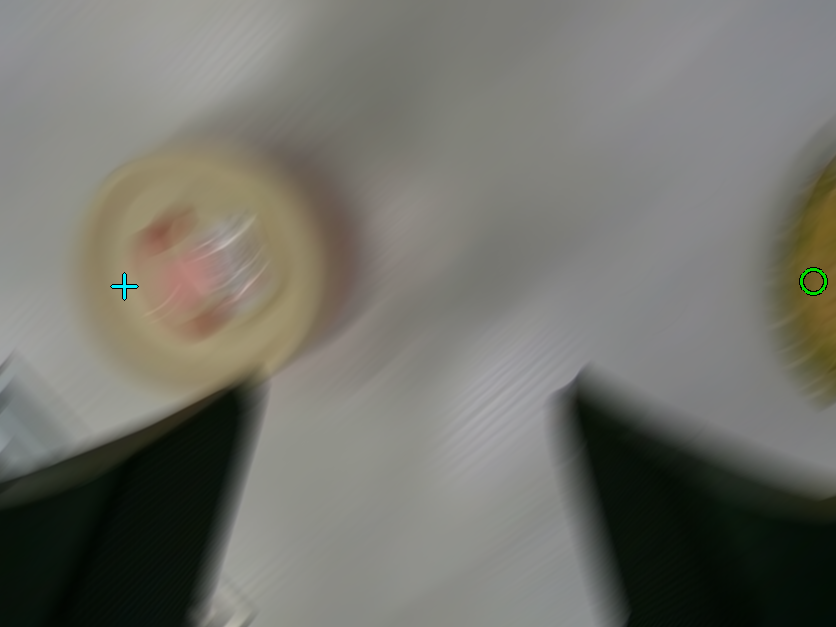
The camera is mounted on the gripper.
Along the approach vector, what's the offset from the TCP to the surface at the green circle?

around 9.9 centimeters

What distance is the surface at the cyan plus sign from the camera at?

around 23.9 centimeters

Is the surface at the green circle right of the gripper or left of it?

right

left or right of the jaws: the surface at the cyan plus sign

left

